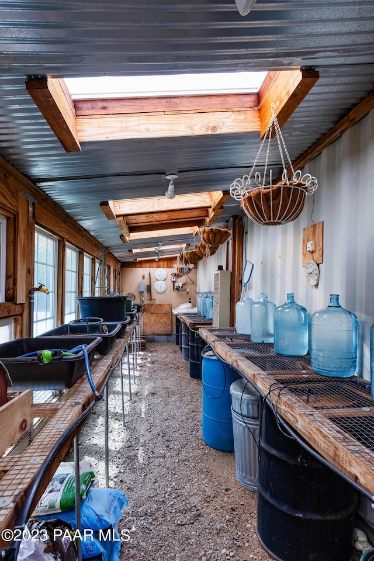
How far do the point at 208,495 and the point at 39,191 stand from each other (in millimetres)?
2708

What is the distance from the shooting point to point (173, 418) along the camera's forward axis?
11.5ft

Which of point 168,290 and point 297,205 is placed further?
point 168,290

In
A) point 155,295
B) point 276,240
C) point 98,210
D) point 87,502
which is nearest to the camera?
point 87,502

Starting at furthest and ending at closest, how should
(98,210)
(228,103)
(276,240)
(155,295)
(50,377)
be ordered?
1. (155,295)
2. (98,210)
3. (276,240)
4. (228,103)
5. (50,377)

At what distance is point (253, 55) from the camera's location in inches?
51.1

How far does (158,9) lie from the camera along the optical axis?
104cm

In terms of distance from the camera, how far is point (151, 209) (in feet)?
12.6

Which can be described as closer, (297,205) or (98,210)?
(297,205)

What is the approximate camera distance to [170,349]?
25.3 feet

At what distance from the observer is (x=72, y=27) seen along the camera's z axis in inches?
43.2

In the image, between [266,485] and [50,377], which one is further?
[266,485]

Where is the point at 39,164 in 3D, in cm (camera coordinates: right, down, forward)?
(-105, -82, 228)

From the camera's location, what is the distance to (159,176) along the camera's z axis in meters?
2.75

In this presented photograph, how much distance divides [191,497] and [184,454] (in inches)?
22.6

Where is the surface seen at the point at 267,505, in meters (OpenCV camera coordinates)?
(0.42, 1.17, 1.67)

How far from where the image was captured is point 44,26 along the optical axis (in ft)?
3.57

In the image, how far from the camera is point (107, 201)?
325 centimetres

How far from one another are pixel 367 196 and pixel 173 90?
128cm

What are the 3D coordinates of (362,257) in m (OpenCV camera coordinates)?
(0.94, -0.12, 1.72)

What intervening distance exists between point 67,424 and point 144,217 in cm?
351

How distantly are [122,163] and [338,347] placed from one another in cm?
188

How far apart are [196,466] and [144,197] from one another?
262cm
